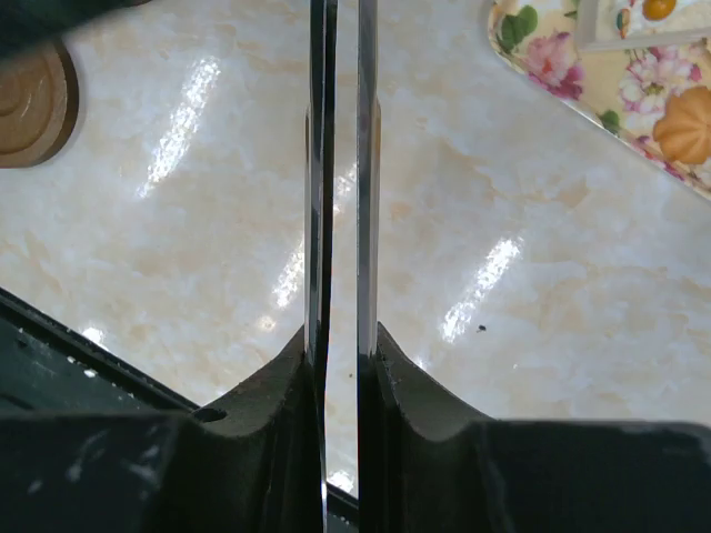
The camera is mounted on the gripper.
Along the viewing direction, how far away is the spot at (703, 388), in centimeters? 29.6 cm
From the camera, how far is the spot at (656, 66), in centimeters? 25.2 cm
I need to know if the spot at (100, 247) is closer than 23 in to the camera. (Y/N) Y
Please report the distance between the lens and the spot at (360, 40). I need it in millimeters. 268 mm
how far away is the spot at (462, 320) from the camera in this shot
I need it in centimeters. 30.2 cm
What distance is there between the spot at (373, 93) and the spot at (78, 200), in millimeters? 222 mm
